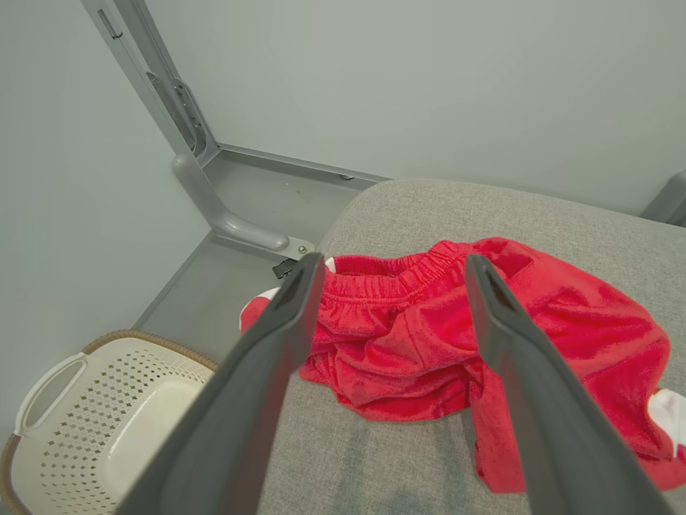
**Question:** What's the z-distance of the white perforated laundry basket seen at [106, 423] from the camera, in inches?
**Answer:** 22.2 in from the camera.

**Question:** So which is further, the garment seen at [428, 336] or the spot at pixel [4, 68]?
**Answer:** My answer is the spot at pixel [4, 68].

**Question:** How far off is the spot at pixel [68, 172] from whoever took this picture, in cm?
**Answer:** I'd estimate 46.0 cm.

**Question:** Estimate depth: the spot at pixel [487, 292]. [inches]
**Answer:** 3.4 in or so.

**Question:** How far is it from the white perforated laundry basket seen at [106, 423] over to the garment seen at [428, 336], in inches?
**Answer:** About 23.5 in, straight-line.

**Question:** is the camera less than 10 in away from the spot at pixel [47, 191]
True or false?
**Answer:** False.

